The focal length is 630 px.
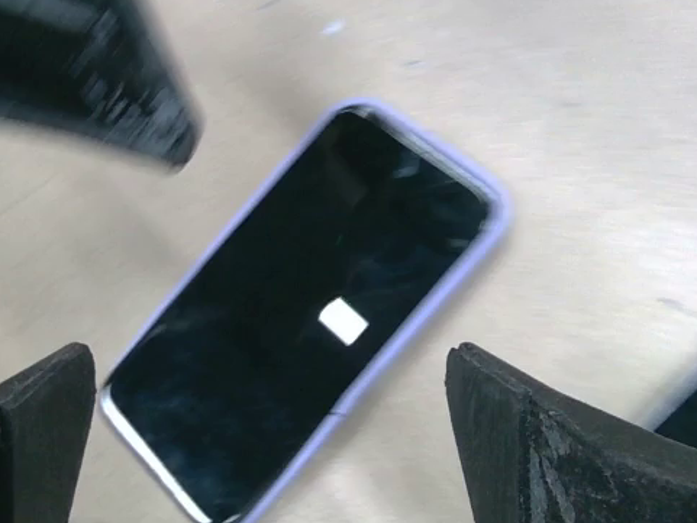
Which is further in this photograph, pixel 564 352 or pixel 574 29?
pixel 574 29

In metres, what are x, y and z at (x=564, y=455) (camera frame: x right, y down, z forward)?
(0.031, 0.028, 0.092)

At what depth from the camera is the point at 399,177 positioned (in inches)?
8.54

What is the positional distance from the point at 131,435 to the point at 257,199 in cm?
9.5

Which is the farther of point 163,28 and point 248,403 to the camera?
point 163,28

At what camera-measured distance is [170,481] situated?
0.674ft

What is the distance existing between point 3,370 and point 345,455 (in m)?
0.151

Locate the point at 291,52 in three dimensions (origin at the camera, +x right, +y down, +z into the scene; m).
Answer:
(-0.023, -0.082, 0.250)

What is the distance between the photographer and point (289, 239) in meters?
0.219

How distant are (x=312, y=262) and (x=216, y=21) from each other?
11.9 centimetres

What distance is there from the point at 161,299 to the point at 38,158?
0.094 meters

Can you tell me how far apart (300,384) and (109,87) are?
0.383 feet

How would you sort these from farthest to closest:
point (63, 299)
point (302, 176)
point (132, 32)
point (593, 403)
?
point (63, 299)
point (302, 176)
point (593, 403)
point (132, 32)

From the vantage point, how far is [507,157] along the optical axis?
0.221m

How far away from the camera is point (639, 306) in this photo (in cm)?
20.1

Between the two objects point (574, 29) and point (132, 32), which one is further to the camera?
point (574, 29)

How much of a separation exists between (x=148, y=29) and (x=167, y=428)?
13.8 cm

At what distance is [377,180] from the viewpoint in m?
0.218

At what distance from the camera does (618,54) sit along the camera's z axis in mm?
220

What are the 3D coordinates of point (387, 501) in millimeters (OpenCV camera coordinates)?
(12, 79, 204)

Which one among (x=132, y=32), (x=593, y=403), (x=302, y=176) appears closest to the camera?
(x=132, y=32)

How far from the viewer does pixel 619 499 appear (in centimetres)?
7.8

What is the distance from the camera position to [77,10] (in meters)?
0.113
